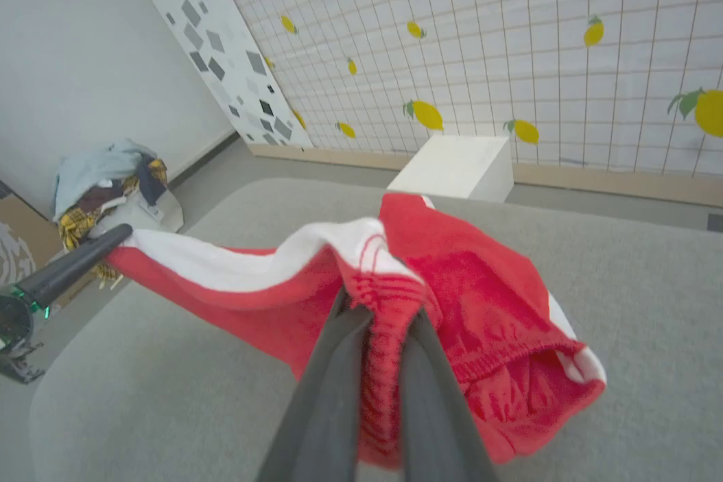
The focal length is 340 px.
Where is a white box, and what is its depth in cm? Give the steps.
Position in the image: (455, 167)
Edge pixels: (410, 159), (512, 168)
Size in the image = sqrt((512 - 410)^2 + (168 - 159)^2) = 102 px
Real size: about 25.1 cm
Distance from the camera = focal length * real size / size in the image = 340 * 25.1 / 102 = 83.7 cm
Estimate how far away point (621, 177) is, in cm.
71.4
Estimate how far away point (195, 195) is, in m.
1.671
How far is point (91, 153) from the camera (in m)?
1.271
